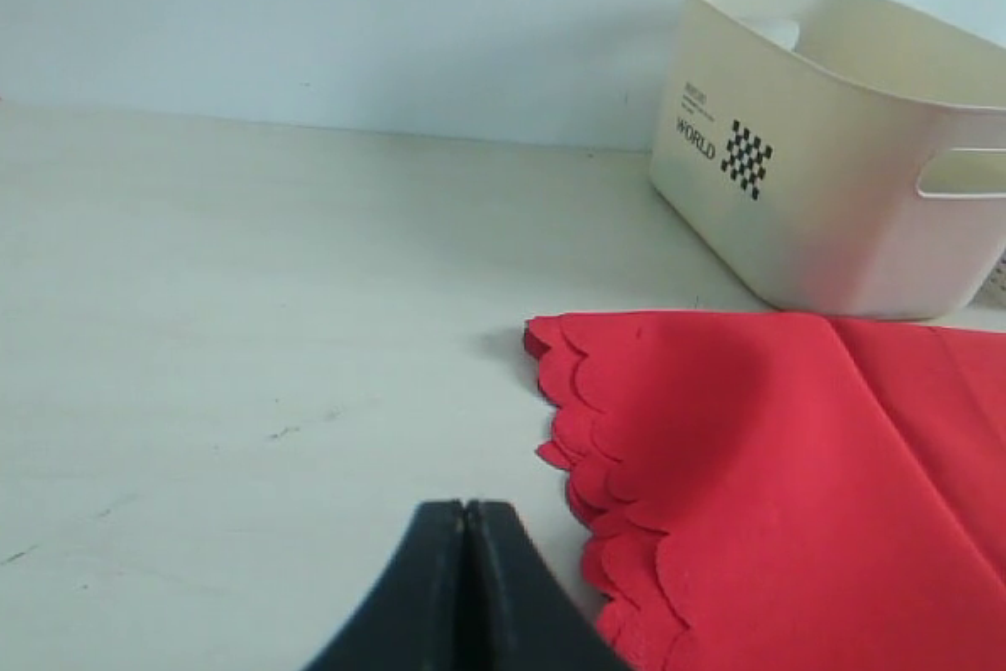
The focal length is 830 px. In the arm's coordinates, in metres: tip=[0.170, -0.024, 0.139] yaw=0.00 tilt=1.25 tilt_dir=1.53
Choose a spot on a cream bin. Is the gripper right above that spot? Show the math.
Cream bin: pixel (831, 225)
Spot straight below the gripper: below the picture
Gap right in the picture ≈ 0.215 m
Gap up in the picture ≈ 0.325 m
Picture right, in the arm's axes = (cos(yaw), sin(yaw)) = (cos(0.00), sin(0.00)) = (1.000, 0.000)
Picture up, in the arm's axes = (-sin(yaw), cos(yaw)) = (0.000, 1.000)
Move = gap right · picture right + gap up · picture up = 0.215 · (1.000, 0.000) + 0.325 · (0.000, 1.000) = (0.215, 0.325) m
New position = tip + move = (0.170, -0.024) + (0.215, 0.325) = (0.385, 0.301) m
Distance to move = √(0.215² + 0.325²) = 0.390 m
Lined up (within 0.02 m)? 0.390 ≥ 0.02, so no
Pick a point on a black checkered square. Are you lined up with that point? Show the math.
Black checkered square: pixel (748, 156)
Spot straight below the gripper: below the picture
Gap right in the picture ≈ 0.185 m
Gap up in the picture ≈ 0.390 m
Picture right, in the arm's axes = (cos(yaw), sin(yaw)) = (cos(0.00), sin(0.00)) = (1.000, 0.000)
Picture up, in the arm's axes = (-sin(yaw), cos(yaw)) = (0.000, 1.000)
Move = gap right · picture right + gap up · picture up = 0.185 · (1.000, 0.000) + 0.390 · (0.000, 1.000) = (0.185, 0.390) m
New position = tip + move = (0.170, -0.024) + (0.185, 0.390) = (0.355, 0.366) m
Distance to move = √(0.185² + 0.390²) = 0.432 m
Lined up (within 0.02 m)? 0.432 ≥ 0.02, so no
